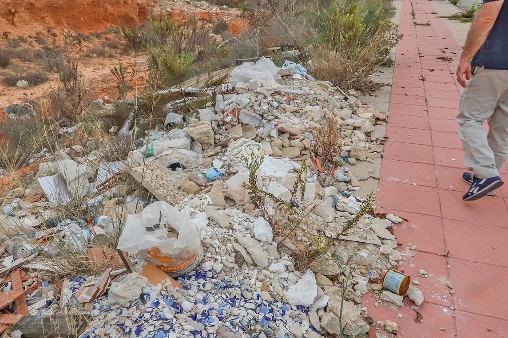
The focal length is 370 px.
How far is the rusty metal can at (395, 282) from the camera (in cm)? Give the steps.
Edges: (383, 277), (408, 286)
Actual size ~ 15.2 cm
Apparent size = sqrt((408 - 383)**2 + (286 - 277)**2) = 27 px
Distance = focal length * actual size / apparent size = 370 * 15.2 / 27 = 208.3 cm
